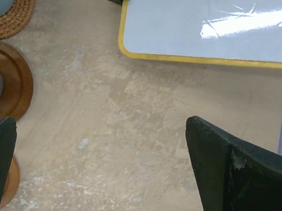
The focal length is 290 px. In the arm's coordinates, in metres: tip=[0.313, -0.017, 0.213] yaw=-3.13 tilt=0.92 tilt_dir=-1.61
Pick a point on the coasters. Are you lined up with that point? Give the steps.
Coasters: at (14, 82)
Going straight down, the gripper lands at: (92, 108)
Error right in the image ≈ -0.092 m
Error up in the image ≈ 0.031 m
Image right, in the arm's axes = (cos(yaw), sin(yaw)) = (cos(-3.13), sin(-3.13)) = (-1.000, -0.012)
Image up, in the arm's axes = (-sin(yaw), cos(yaw)) = (0.012, -1.000)
Move = error right · image right + error up · image up = -0.092 · (-1.000, -0.012) + 0.031 · (0.012, -1.000) = (0.092, -0.030) m
New position = tip + move = (0.313, -0.017) + (0.092, -0.030) = (0.405, -0.047) m
Distance to move = √(0.092² + (-0.030)²) = 0.097 m
Lined up (within 0.02 m)? 0.097 ≥ 0.02, so no
